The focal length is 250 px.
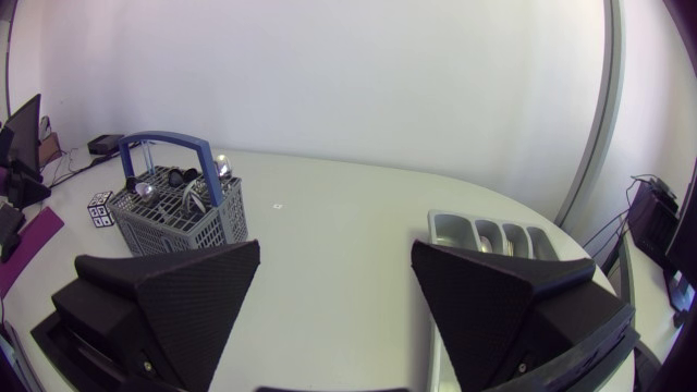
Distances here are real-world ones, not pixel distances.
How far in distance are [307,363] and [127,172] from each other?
41.5 cm

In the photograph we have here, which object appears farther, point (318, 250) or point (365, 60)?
point (365, 60)

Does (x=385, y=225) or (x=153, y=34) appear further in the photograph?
(x=153, y=34)

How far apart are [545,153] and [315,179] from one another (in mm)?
775

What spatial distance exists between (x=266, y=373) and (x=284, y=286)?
0.14m

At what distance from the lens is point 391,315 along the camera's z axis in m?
0.31

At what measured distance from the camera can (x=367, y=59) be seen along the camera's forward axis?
60.8cm

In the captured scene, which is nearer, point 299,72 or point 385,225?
point 385,225

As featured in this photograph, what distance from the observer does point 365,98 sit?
2.172ft

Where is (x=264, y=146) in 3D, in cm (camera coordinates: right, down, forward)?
(-24.3, -12.1, 77.9)

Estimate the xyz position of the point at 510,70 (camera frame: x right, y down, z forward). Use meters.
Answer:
(0.497, -0.329, 0.535)

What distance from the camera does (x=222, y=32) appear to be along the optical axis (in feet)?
1.99

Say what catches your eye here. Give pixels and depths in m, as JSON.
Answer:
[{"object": "basket", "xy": [178, 213], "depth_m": 0.284}, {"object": "tray", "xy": [491, 235], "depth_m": 0.403}]

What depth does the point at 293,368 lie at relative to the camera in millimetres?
230

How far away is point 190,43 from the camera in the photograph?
0.63m

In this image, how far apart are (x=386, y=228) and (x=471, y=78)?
1.594 ft

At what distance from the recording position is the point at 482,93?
23.21 inches

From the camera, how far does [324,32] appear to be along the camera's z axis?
0.58 meters
